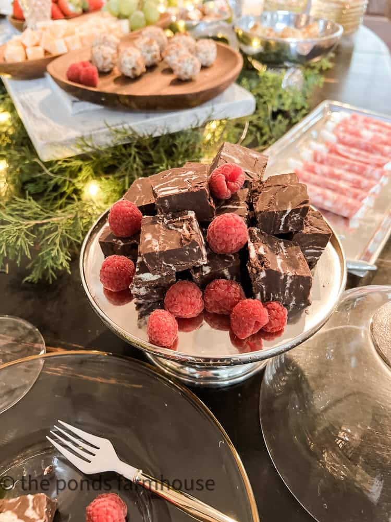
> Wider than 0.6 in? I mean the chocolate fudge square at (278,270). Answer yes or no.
yes
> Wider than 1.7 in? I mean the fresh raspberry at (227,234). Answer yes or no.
no
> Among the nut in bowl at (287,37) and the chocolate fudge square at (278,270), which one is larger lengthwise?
the nut in bowl
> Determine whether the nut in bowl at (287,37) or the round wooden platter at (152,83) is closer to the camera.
the round wooden platter
